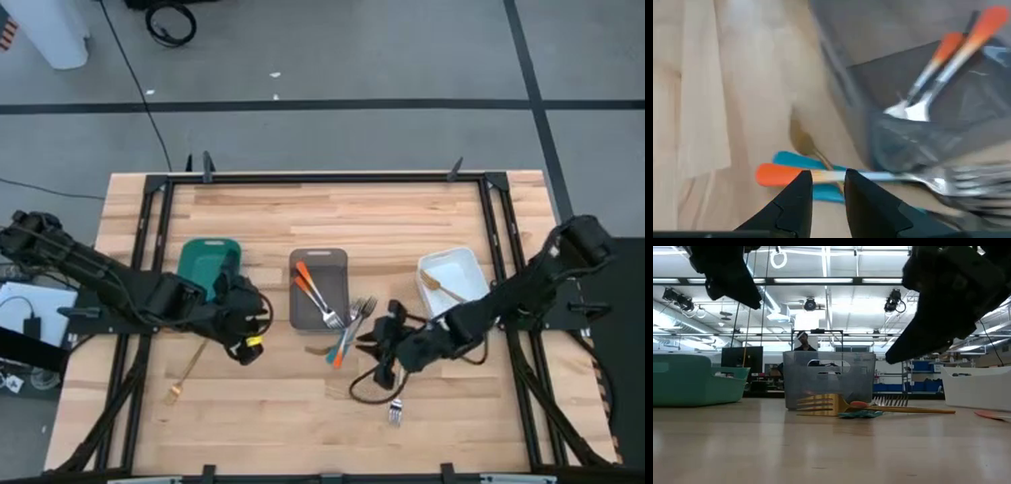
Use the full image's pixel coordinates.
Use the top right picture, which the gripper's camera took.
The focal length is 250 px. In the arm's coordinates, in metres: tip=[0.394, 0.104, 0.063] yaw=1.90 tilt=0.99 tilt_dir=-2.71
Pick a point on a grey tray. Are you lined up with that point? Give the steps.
Grey tray: at (932, 98)
Where the gripper would land, going straight down: (839, 227)
Gap right in the image ≈ 0.087 m
Gap up in the image ≈ 0.102 m
Image right, in the arm's axes = (cos(yaw), sin(yaw)) = (cos(1.90), sin(1.90)) = (-0.323, 0.946)
Image up, in the arm's axes = (-sin(yaw), cos(yaw)) = (-0.946, -0.323)
Move = gap right × image right + gap up × image up = 0.087 × (-0.323, 0.946) + 0.102 × (-0.946, -0.323) = (-0.125, 0.049) m
New position = tip + move = (0.394, 0.104) + (-0.125, 0.049) = (0.269, 0.153) m
Distance to move = √((-0.125)² + 0.049²) = 0.134 m
Lined up (within 0.02 m)? 0.134 ≥ 0.02, so no
